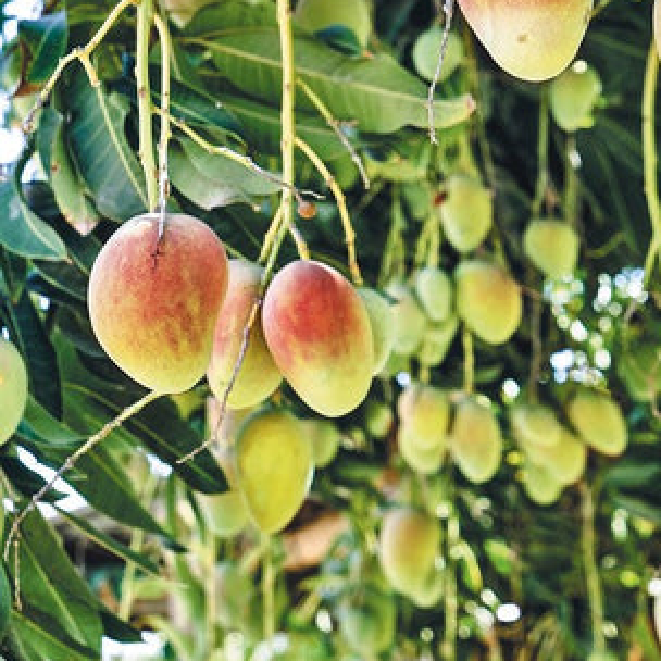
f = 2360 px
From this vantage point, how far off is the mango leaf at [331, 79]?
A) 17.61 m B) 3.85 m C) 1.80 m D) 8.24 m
C
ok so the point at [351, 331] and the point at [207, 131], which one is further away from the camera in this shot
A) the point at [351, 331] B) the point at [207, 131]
B
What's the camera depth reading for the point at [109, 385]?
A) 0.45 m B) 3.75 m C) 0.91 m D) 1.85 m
D
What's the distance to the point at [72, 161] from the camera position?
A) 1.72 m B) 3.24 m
A
